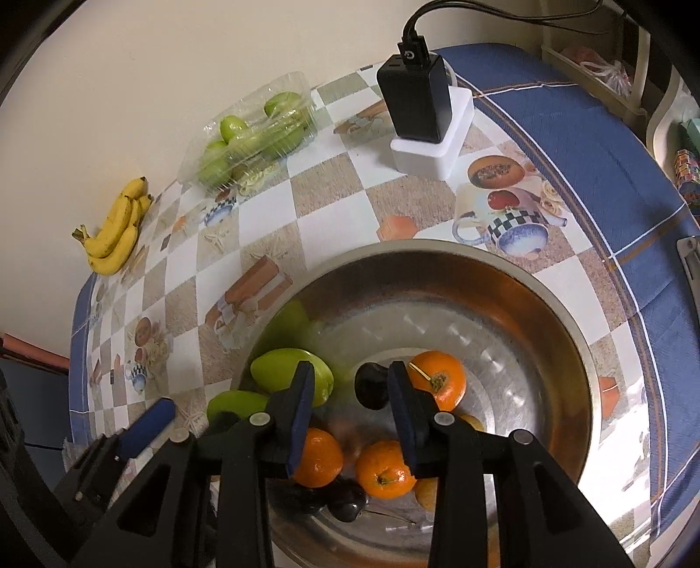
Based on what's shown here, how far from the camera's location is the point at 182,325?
25.4 centimetres

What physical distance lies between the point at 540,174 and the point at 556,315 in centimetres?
13.8

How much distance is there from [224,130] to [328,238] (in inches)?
10.03

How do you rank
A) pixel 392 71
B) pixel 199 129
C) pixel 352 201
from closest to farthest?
1. pixel 392 71
2. pixel 352 201
3. pixel 199 129

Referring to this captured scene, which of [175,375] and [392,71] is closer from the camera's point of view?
[392,71]

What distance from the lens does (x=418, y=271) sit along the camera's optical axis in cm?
16.3

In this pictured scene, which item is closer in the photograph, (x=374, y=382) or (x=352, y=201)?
(x=374, y=382)

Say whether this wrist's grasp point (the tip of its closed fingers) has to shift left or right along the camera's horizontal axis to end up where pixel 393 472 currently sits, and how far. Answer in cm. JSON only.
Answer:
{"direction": "right", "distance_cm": 2.3}

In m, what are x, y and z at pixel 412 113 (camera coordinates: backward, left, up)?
(-0.154, -0.045, 0.134)

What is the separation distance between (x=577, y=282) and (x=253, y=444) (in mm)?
208

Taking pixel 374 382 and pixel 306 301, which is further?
pixel 306 301

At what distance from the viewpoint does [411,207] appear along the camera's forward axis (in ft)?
0.656

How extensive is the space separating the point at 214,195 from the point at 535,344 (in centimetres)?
37.8

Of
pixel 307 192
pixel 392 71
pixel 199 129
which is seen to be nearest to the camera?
pixel 392 71

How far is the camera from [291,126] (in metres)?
0.238

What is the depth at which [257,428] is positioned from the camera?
72mm

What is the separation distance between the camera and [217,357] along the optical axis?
22.3 centimetres

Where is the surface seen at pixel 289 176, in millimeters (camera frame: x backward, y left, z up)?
(-259, 63, 132)

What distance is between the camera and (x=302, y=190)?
246mm

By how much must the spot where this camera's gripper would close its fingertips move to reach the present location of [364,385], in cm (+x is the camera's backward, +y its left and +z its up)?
(-2.2, -0.8, -1.3)

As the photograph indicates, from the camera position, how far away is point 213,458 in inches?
2.49

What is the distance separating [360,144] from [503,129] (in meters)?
0.148

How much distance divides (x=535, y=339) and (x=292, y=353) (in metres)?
0.150

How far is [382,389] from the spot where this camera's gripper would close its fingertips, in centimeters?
2.9

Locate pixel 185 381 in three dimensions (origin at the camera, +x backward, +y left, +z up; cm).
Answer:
(-23.2, 16.9, -8.4)

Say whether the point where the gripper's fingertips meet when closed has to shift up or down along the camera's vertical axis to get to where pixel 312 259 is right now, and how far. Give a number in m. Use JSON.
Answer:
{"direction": "up", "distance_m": 0.070}

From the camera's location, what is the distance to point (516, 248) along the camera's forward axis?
0.528 ft
